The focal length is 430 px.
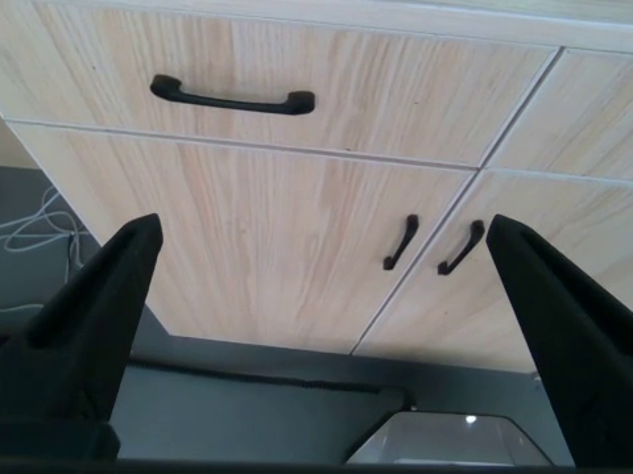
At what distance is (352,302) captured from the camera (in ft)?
2.40

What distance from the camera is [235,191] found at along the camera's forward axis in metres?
0.47

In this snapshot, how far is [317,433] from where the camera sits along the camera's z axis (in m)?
0.99

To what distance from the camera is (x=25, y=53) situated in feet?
1.06

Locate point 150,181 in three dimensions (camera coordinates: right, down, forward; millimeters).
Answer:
(-175, -59, 459)

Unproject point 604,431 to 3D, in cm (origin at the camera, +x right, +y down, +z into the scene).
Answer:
(5.6, 3.8, 8.7)

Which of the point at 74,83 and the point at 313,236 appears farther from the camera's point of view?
the point at 313,236

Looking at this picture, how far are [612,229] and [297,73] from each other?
0.39 m

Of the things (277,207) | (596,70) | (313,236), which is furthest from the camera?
(313,236)

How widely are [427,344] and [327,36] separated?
75.2cm

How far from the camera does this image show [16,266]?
3.473ft

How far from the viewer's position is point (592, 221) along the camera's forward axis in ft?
1.57

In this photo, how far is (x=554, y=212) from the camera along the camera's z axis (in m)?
0.47

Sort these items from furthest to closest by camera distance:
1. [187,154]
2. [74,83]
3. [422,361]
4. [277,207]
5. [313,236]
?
1. [422,361]
2. [313,236]
3. [277,207]
4. [187,154]
5. [74,83]

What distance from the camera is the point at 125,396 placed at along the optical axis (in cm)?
98.5

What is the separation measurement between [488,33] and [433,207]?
0.680 ft

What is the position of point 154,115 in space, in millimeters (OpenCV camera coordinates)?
(-139, -105, 375)

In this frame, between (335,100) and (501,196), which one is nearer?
(335,100)

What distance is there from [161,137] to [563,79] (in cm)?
32.5

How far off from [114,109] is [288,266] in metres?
0.32

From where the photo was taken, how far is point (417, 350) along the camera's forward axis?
38.55 inches

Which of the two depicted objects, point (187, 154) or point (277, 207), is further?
point (277, 207)

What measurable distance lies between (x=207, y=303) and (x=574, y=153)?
603 mm
